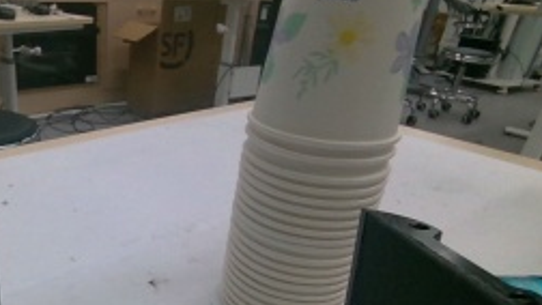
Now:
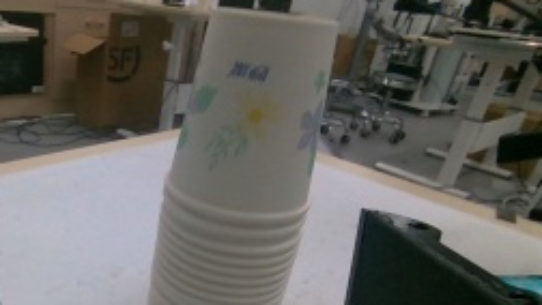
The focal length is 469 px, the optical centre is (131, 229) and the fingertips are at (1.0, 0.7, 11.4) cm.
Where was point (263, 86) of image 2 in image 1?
[356, 5]
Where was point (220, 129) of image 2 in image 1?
[309, 55]
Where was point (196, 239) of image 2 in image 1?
[282, 172]
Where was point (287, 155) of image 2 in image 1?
[379, 78]
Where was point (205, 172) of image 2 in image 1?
[292, 102]
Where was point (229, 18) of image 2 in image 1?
out of view
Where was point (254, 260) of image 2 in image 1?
[343, 192]
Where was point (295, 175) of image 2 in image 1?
[388, 99]
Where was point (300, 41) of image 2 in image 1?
out of view
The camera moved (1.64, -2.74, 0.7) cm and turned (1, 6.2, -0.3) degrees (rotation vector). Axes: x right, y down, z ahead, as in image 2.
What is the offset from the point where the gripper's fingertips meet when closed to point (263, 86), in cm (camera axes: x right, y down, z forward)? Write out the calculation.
In image 1: (356, 5)
Lens distortion: small
Without the rotation = (356, 5) rotated by (-1, -6.2, 0.3) degrees = (296, 25)
Disparity in y = 25 - 86 = -61 px
Pixels from centre = 25 - 229 = -204 px
Depth = (focal length * move down - pixels from centre * move ahead) / disparity = (469 * (-2.74) - (-204) * 0.7) / (-61) = (-1285.06 - (-142.8)) / (-61) = -1142.26 / (-61) = 18.7 cm
Right of the camera = (x - centre x) * depth / focal length = (263 - 131) * 18.7 / 469 = 5.3 cm
Down from the camera = (y - centre y) * depth / focal length = (86 - 229) * 18.7 / 469 = -5.7 cm
Offset = (right, down, depth) - fingertips = (5.3, -5.7, 18.7) - (1.0, 0.7, 11.4) = (4.3, -6.4, 7.3) cm
Between the fingers? no
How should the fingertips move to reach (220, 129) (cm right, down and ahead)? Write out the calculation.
In image 1: (309, 55)
Lens distortion: small
Without the rotation = (309, 55) rotated by (-1, -6.2, 0.3) degrees = (253, 71)
Disparity in y = 71 - 129 = -58 px
Pixels from centre = 71 - 229 = -158 px
Depth = (focal length * move down - pixels from centre * move ahead) / disparity = (469 * (-2.74) - (-158) * 0.7) / (-58) = (-1285.06 - (-110.6)) / (-58) = -1174.46 / (-58) = 20.2 cm
Right of the camera = (x - centre x) * depth / focal length = (220 - 131) * 20.2 / 469 = 3.8 cm
Down from the camera = (y - centre y) * depth / focal length = (129 - 229) * 20.2 / 469 = -4.3 cm
Offset = (right, down, depth) - fingertips = (3.8, -4.3, 20.2) - (1.0, 0.7, 11.4) = (2.8, -5.0, 8.8) cm
Between the fingers? no
